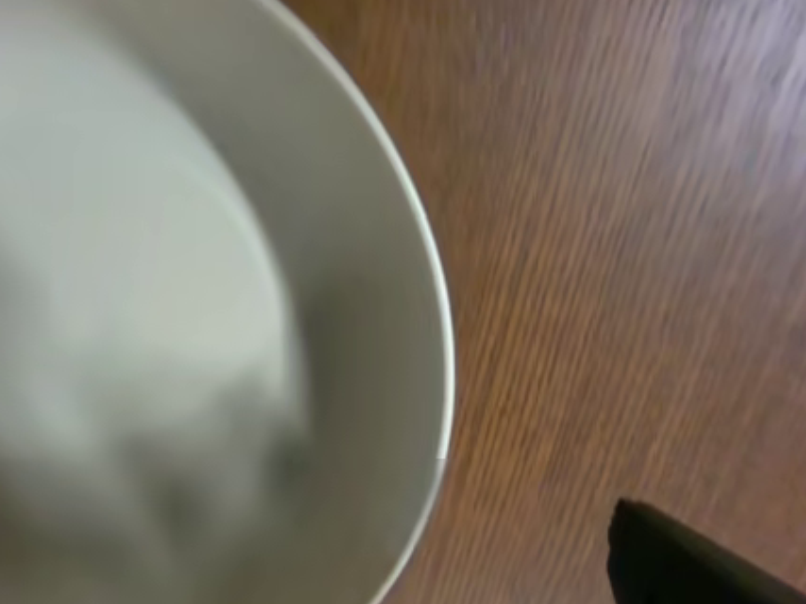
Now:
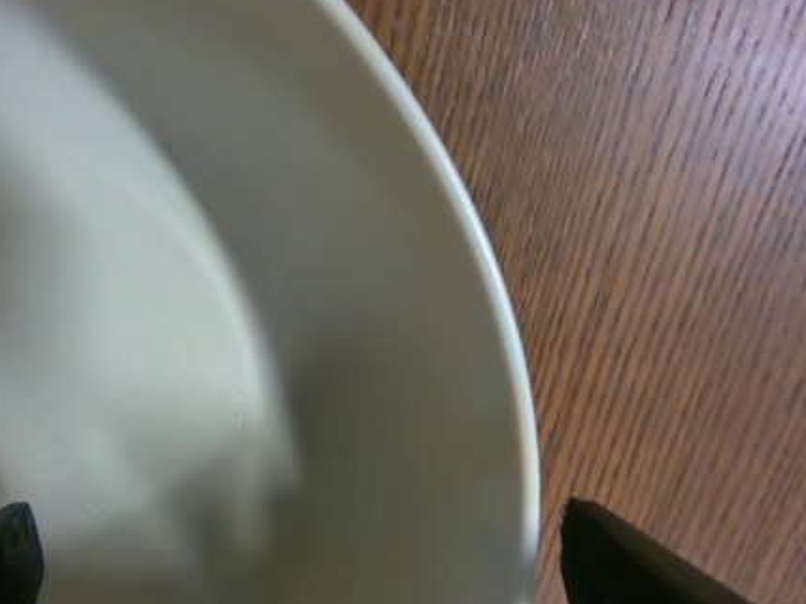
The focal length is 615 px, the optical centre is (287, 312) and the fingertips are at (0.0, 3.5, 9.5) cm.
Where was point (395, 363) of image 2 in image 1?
[378, 293]
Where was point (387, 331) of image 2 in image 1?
[372, 271]
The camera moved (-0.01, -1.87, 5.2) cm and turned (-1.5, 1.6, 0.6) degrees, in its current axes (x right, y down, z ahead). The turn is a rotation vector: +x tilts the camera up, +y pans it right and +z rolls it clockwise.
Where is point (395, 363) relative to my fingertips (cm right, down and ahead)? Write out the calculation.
Match in image 1: (378, 293)
Lens distortion: small
With the camera's turn undone = (378, 293) rotated by (1.5, -1.6, -0.6) degrees = (360, 276)
Disparity in y = 276 − 363 = -87 px
Pixels from centre = 276 − 312 = -36 px
Depth = (focal length × move down − pixels from centre × move ahead) ÷ disparity = (615 × (-1.87) − (-36) × 5.2) ÷ (-87) = (-1150.05 − (-187.2)) ÷ (-87) = -962.85 ÷ (-87) = 11.1 cm
Right of the camera = (x − centre x) × depth ÷ focal length = (395 − 287) × 11.1 ÷ 615 = 1.9 cm
Down from the camera = (y − centre y) × depth ÷ focal length = (363 − 312) × 11.1 ÷ 615 = 0.9 cm
Offset = (right, down, depth) − fingertips = (1.9, 0.9, 11.1) − (0.0, 3.5, 9.5) = (1.9, -2.6, 1.6) cm
Between the fingers? no
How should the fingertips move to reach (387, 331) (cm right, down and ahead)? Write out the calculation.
Match in image 1: (372, 271)
Lens distortion: small
With the camera's turn undone = (372, 271) rotated by (1.5, -1.6, -0.6) degrees = (354, 254)
Disparity in y = 254 − 331 = -77 px
Pixels from centre = 254 − 312 = -58 px
Depth = (focal length × move down − pixels from centre × move ahead) ÷ disparity = (615 × (-1.87) − (-58) × 5.2) ÷ (-77) = (-1150.05 − (-301.6)) ÷ (-77) = -848.45 ÷ (-77) = 11.0 cm
Right of the camera = (x − centre x) × depth ÷ focal length = (387 − 287) × 11.0 ÷ 615 = 1.8 cm
Down from the camera = (y − centre y) × depth ÷ focal length = (331 − 312) × 11.0 ÷ 615 = 0.3 cm
Offset = (right, down, depth) − fingertips = (1.8, 0.3, 11.0) − (0.0, 3.5, 9.5) = (1.8, -3.2, 1.5) cm
Between the fingers? no
